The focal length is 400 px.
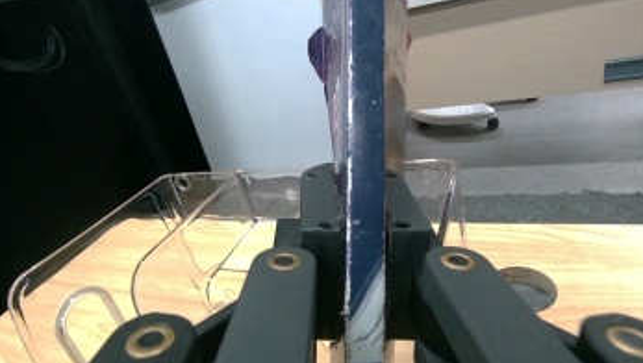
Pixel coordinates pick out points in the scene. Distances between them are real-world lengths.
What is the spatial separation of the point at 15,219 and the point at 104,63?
0.584 m

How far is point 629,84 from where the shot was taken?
1.171m

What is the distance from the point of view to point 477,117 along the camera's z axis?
1.801 m

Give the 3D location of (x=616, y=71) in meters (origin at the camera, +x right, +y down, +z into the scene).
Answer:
(0.851, -0.319, 1.163)

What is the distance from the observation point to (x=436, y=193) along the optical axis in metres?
0.246

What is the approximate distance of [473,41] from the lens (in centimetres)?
125.6

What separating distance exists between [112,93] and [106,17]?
262 millimetres

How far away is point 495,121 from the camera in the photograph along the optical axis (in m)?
1.905

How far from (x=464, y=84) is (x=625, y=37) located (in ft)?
1.435

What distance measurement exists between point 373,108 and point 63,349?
281 millimetres

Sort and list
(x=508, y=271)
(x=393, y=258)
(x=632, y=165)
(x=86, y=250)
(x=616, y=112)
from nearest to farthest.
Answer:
1. (x=393, y=258)
2. (x=86, y=250)
3. (x=508, y=271)
4. (x=632, y=165)
5. (x=616, y=112)

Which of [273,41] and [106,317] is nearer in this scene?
[106,317]

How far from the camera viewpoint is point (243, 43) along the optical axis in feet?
4.900

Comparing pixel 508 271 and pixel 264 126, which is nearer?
pixel 508 271

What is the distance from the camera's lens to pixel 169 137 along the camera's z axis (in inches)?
62.23

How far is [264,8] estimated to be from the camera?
1.401 m

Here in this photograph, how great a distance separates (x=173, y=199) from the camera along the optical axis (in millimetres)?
335

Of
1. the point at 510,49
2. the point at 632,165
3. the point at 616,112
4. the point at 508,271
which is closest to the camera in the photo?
the point at 508,271

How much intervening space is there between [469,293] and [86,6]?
156.7 cm

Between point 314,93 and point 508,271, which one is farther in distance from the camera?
point 314,93

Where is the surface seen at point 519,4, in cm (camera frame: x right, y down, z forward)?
(57.3, -51.2, 115.7)

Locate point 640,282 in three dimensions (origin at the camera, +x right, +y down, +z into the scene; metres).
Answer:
(0.232, 0.074, 0.298)

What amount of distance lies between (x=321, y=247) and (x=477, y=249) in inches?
12.86
